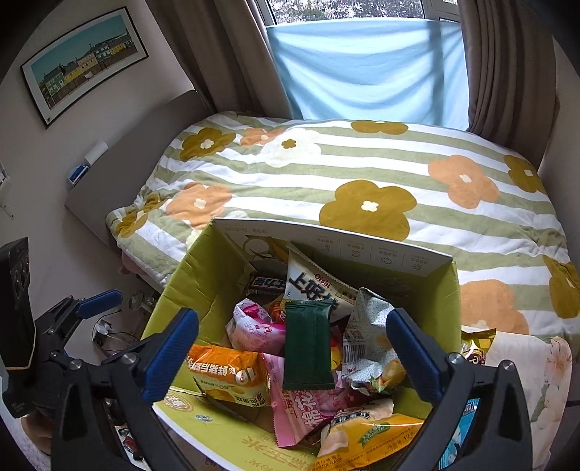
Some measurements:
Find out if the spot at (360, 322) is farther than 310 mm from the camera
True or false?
false
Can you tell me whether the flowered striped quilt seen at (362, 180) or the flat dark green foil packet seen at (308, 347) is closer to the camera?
I'd say the flat dark green foil packet.
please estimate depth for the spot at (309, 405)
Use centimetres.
Its depth is about 18.2 cm.
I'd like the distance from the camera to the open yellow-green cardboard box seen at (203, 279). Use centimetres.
The depth is 29.5 cm.
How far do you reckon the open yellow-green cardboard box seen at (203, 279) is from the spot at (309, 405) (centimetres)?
Estimated: 21.5 cm.
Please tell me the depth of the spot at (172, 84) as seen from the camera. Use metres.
0.993 m from the camera.
